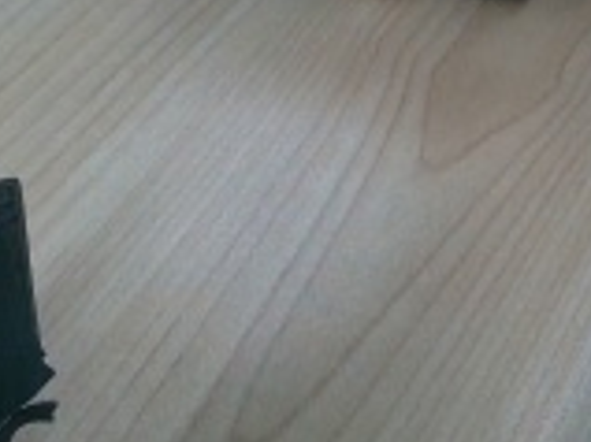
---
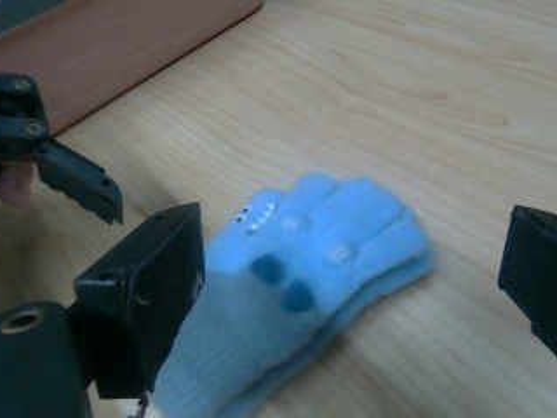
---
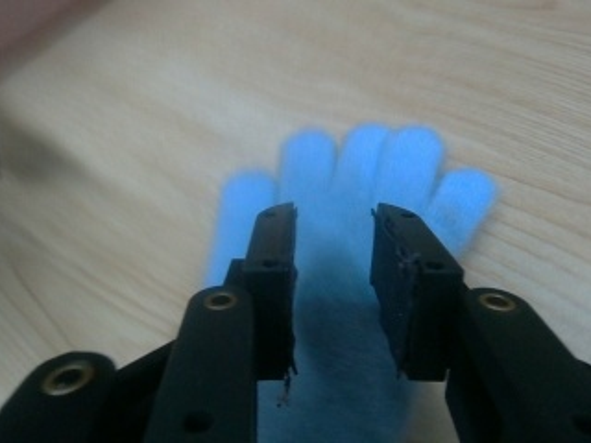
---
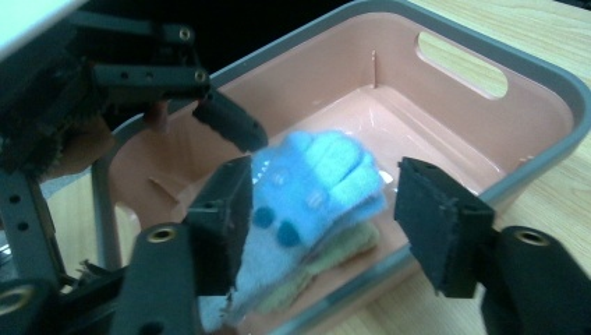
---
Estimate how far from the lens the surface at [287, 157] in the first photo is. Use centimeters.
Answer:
14.4 cm
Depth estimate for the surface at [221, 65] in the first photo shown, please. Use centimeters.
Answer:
15.8 cm
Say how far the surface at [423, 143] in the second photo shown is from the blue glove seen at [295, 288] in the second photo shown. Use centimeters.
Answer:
12.2 cm
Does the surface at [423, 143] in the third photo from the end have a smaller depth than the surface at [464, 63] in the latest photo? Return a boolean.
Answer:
True
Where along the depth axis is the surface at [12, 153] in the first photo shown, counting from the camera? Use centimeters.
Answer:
14.7 cm
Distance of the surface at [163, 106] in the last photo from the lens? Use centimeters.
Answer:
16.1 cm
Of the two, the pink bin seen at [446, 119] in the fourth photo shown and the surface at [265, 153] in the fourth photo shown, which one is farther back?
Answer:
The pink bin seen at [446, 119] in the fourth photo shown
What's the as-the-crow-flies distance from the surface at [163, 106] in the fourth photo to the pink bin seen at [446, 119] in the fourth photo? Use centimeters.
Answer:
21.5 cm
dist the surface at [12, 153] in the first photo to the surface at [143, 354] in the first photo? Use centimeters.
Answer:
4.8 cm
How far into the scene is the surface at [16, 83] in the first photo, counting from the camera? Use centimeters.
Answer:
15.7 cm
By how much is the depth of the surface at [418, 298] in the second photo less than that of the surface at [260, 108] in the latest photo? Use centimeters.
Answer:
10.9 cm
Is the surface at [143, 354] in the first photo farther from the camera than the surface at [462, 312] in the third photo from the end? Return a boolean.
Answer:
False
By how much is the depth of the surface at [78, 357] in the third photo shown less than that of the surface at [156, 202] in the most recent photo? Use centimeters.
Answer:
20.0 cm
